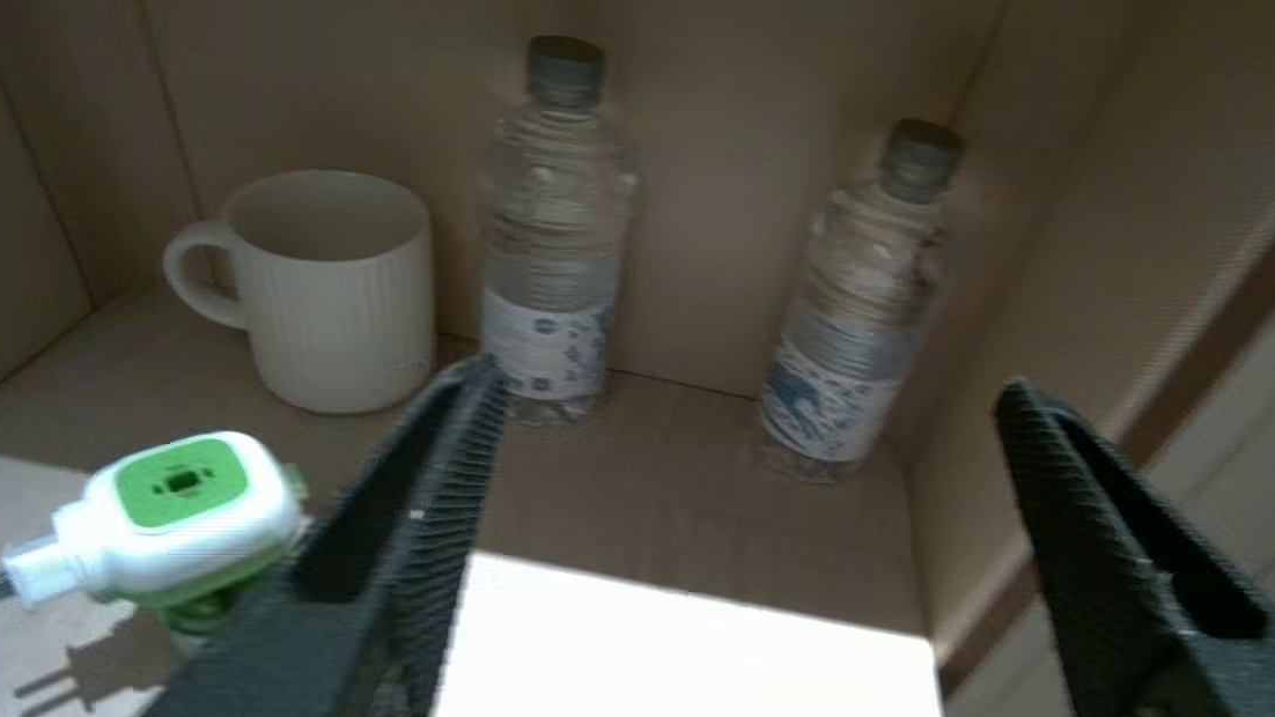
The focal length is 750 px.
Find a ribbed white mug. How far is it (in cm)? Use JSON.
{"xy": [321, 233], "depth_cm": 40.9}
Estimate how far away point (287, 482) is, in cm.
26.9
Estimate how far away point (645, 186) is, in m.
0.407
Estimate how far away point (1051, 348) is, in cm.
32.0
